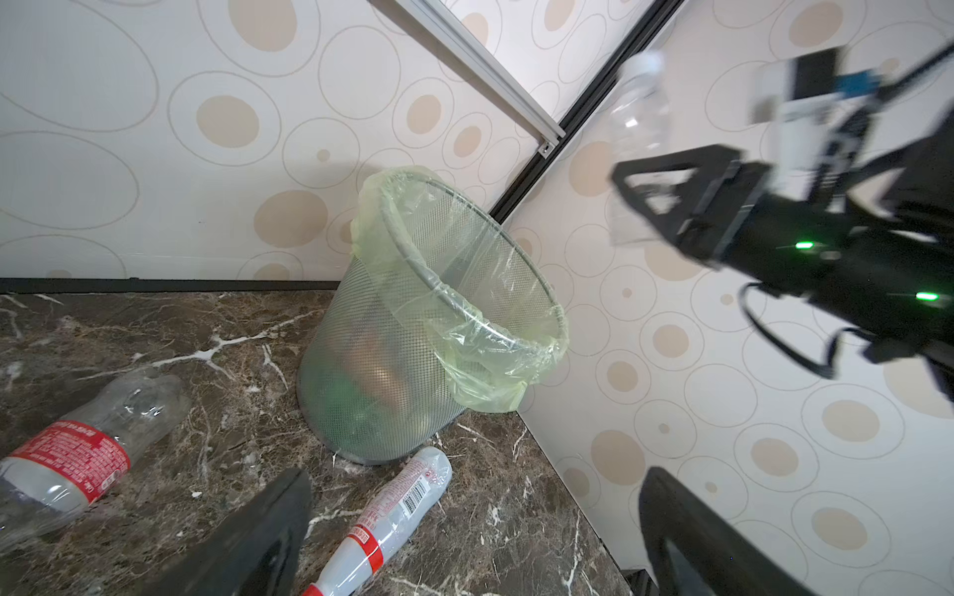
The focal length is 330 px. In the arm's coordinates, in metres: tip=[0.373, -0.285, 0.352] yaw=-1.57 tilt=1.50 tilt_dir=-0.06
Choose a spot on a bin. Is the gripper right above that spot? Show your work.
Bin: at (361, 361)
Where the gripper would land: below the picture
Offset right in the picture ≈ -0.002 m
Offset up in the picture ≈ 0.212 m
Picture right, in the arm's axes = (cos(yaw), sin(yaw)) = (cos(-1.57), sin(-1.57)) = (0.001, -1.000)
Picture up, in the arm's axes = (-sin(yaw), cos(yaw)) = (1.000, 0.001)
Move = offset right × picture right + offset up × picture up = -0.002 × (0.001, -1.000) + 0.212 × (1.000, 0.001) = (0.212, 0.002) m
Target = tip + move = (0.373, -0.285) + (0.212, 0.002) = (0.585, -0.283) m
Length of the move = √(0.212² + 0.002²) = 0.212 m
Lined up (within 0.02 m)? 0.212 ≥ 0.02, so no
